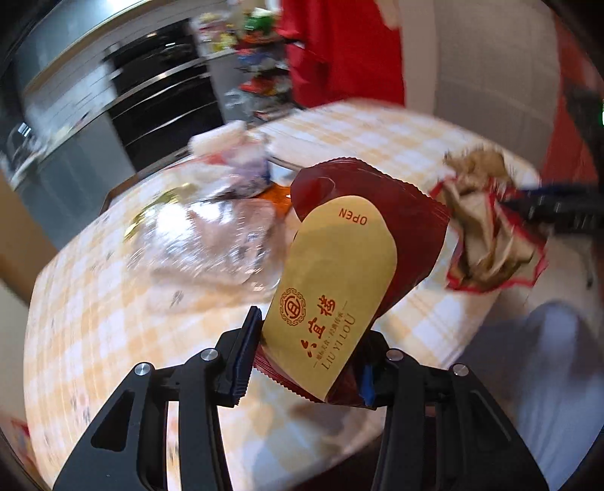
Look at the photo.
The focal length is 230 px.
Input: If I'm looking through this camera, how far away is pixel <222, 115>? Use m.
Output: 1.645 m
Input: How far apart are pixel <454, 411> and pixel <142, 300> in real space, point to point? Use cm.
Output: 29.6 cm
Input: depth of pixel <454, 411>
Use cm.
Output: 4.7 cm
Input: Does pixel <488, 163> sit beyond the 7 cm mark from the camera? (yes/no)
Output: Yes
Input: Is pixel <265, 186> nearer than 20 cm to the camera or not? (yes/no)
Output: No
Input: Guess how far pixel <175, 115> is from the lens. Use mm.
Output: 1444 mm
